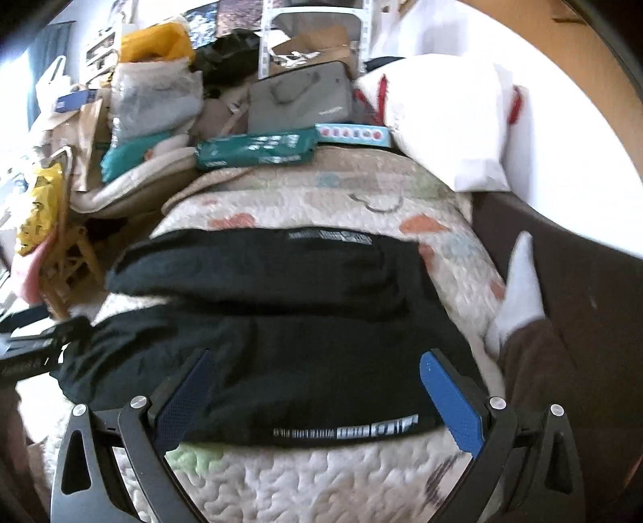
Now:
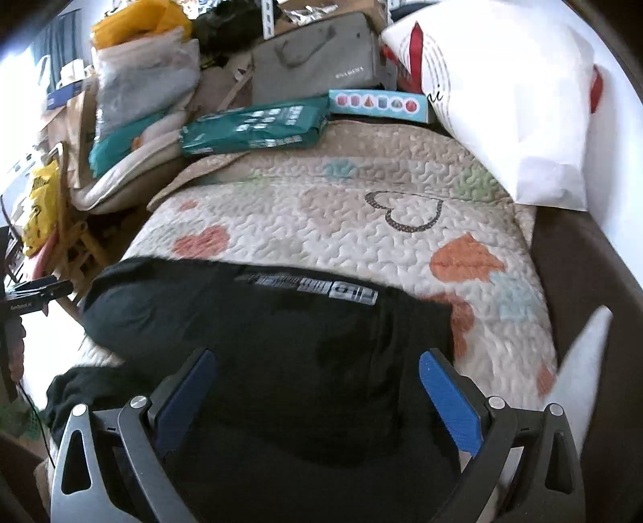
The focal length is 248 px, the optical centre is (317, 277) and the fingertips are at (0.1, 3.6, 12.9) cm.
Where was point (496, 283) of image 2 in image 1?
[446, 236]
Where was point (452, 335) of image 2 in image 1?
[422, 259]
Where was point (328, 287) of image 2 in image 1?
[339, 235]
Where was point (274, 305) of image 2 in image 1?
[304, 249]
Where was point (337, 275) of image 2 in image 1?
[343, 229]
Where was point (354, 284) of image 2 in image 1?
[355, 234]
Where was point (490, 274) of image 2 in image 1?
[441, 232]
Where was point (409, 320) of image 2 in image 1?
[394, 250]
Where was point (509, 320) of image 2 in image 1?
[459, 255]
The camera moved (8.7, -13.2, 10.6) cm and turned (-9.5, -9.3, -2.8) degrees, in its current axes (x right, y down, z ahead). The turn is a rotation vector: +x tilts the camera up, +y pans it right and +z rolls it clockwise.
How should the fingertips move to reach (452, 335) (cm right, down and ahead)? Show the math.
In image 1: (422, 259)
Lens distortion: too large to triangulate
Depth ~ 20.7 cm
Right of the camera ~ 12.9 cm
Down from the camera ~ 5.6 cm
From the fingertips = (right, down, depth) - fingertips = (12.9, 5.6, 20.7) - (0.1, 3.6, 12.9) = (12.8, 2.0, 7.8) cm
Between the fingers? no
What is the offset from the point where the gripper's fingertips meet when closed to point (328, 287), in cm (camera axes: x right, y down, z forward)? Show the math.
In image 1: (339, 235)
Lens distortion: small
Without the rotation = (339, 235) rotated by (9.5, 9.3, 2.8) degrees = (386, 191)
Disparity in y = 191 - 287 = -96 px
Pixels from centre = 191 - 277 = -86 px
Depth = (focal length * move down - pixels from centre * move ahead) / disparity = (248 * (-13.2) - (-86) * 10.6) / (-96) = (-3273.6 - (-911.6)) / (-96) = -2362 / (-96) = 24.6 cm
Right of the camera = (x - centre x) * depth / focal length = (328 - 317) * 24.6 / 248 = 1.1 cm
Down from the camera = (y - centre y) * depth / focal length = (287 - 277) * 24.6 / 248 = 1.0 cm
From the fingertips = (right, down, depth) - fingertips = (1.1, 1.0, 24.6) - (0.1, 3.6, 12.9) = (1.0, -2.6, 11.7) cm
Between the fingers? no
